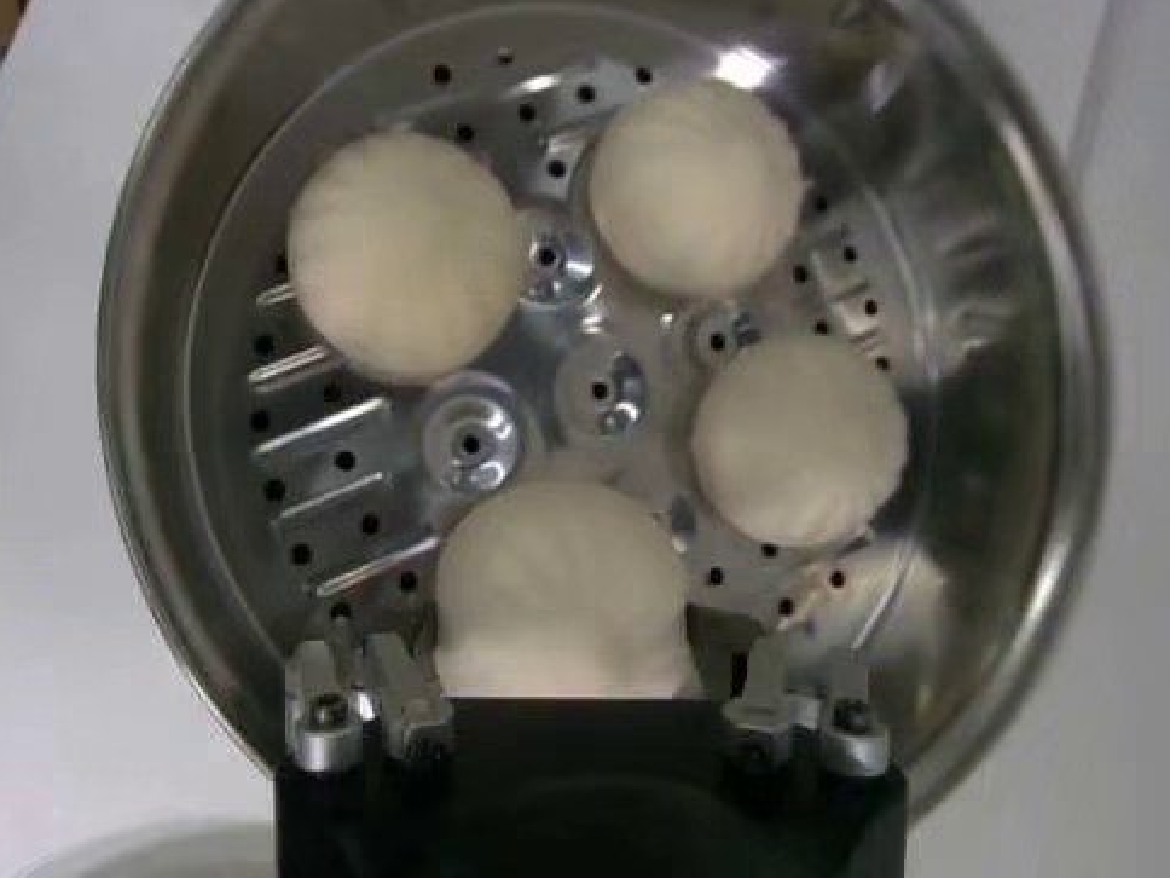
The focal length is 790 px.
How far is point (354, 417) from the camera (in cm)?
26.6
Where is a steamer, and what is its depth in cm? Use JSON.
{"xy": [977, 354], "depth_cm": 28.1}
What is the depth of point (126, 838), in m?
0.379
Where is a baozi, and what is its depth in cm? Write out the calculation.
Location: (414, 257)
Opposite edges: (312, 175), (498, 332)
Size in the image = √((498 − 312)² + (332 − 175)²) = 243 px
Physical size ≈ 7.3 cm
Depth = focal length × physical size ÷ size in the image = 790 × 7.3 ÷ 243 = 23.7 cm
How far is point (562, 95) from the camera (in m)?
0.288
